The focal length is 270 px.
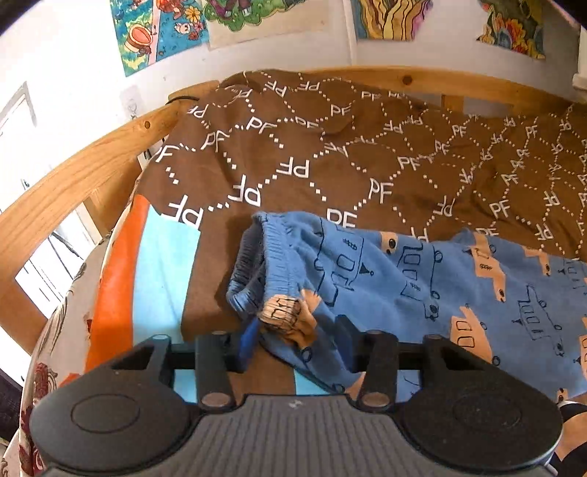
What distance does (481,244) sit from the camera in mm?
249

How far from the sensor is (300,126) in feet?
1.12

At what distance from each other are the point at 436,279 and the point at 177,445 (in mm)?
234

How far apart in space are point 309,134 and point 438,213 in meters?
0.20

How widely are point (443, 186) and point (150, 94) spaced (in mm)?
782

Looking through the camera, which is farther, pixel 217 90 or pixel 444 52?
pixel 444 52

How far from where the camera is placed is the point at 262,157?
0.29 meters

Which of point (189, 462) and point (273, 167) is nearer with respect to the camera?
point (189, 462)

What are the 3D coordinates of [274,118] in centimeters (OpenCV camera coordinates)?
(-2.9, -17.7, 33.2)

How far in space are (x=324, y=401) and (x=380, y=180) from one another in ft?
1.04

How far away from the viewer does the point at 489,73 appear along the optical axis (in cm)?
42.9

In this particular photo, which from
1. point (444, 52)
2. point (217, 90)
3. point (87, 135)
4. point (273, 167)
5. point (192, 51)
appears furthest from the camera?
point (87, 135)

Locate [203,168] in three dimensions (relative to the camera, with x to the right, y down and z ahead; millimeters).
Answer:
(-96, -86, 263)

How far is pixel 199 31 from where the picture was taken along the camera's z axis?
0.49 m

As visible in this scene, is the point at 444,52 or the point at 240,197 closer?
the point at 240,197

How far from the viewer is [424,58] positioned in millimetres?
458

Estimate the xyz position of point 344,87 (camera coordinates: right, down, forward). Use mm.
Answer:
(87, -291, 415)

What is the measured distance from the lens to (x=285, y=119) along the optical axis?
0.34 m

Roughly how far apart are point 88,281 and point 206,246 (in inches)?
5.31

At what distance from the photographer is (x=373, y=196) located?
31.6 cm

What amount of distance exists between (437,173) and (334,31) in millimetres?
418

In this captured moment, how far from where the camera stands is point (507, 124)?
406mm

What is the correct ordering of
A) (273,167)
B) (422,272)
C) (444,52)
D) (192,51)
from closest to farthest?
(422,272), (273,167), (444,52), (192,51)
